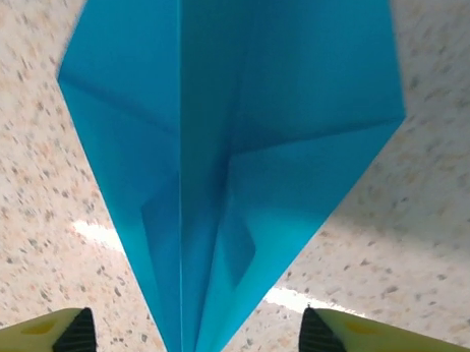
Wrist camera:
Query: Does the ray from the fingers go within 1 in of the teal paper at column 229, row 79?
A. Yes
B. No
Result: B. No
Query: How far ahead of your fingertips is the teal paper at column 229, row 79, counting only the way the gripper faces?
A. 1.2 in
B. 2.5 in
Result: B. 2.5 in
